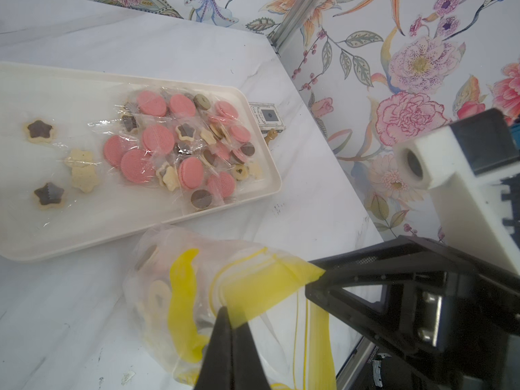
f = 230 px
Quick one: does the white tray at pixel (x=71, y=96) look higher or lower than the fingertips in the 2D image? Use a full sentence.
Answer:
The white tray at pixel (x=71, y=96) is higher in the 2D image.
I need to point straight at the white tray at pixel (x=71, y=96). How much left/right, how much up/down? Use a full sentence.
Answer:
Aiming the tool tip at the white tray at pixel (x=71, y=96) without moving forward requires 0.216m to the left and 0.056m up.
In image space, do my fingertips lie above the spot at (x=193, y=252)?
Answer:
No.
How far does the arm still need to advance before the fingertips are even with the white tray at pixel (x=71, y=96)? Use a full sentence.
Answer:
Along the tool axis, the white tray at pixel (x=71, y=96) sits beyond the tool tip by 0.265m.
